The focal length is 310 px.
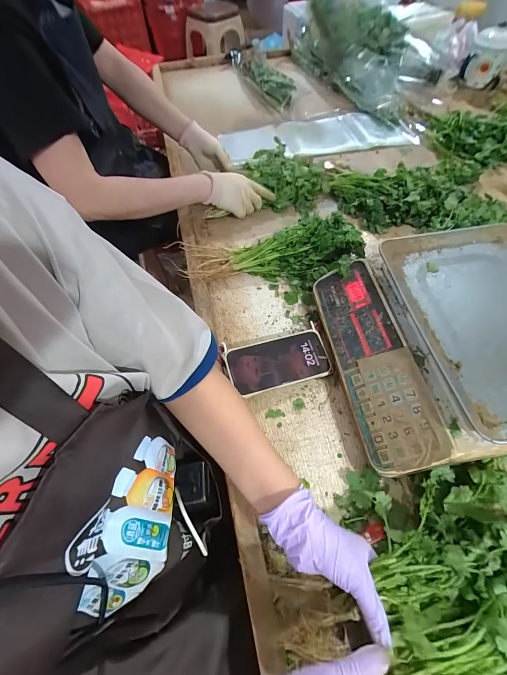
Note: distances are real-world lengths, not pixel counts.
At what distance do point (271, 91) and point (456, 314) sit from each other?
38.07 inches

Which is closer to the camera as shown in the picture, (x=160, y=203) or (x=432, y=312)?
(x=432, y=312)

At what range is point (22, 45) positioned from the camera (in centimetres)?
44.7

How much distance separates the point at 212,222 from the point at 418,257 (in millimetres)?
445

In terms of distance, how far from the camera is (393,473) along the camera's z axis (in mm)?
393

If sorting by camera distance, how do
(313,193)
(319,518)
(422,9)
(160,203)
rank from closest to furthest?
(319,518)
(160,203)
(313,193)
(422,9)

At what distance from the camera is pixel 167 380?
338 mm

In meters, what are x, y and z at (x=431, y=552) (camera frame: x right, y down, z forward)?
(0.184, 0.223, 0.322)

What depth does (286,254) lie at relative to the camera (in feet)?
2.05

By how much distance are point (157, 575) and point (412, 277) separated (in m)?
0.52

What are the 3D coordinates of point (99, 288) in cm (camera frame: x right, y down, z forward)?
(-11.9, -3.8, 23.9)

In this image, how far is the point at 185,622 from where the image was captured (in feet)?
1.20

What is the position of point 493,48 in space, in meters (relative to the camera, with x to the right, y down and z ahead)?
(0.782, -0.945, 1.012)

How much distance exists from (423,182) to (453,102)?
1.902ft

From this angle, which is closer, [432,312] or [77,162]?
[432,312]

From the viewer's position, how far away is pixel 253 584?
0.35 metres

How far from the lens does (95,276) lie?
0.767 ft

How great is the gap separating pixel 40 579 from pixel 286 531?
0.666 ft

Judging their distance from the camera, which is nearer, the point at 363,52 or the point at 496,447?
the point at 496,447

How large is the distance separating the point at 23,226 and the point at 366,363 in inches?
16.66

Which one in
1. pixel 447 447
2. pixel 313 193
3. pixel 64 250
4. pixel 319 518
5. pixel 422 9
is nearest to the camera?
pixel 64 250

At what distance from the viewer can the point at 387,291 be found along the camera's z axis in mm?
495

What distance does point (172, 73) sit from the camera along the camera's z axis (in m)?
1.30
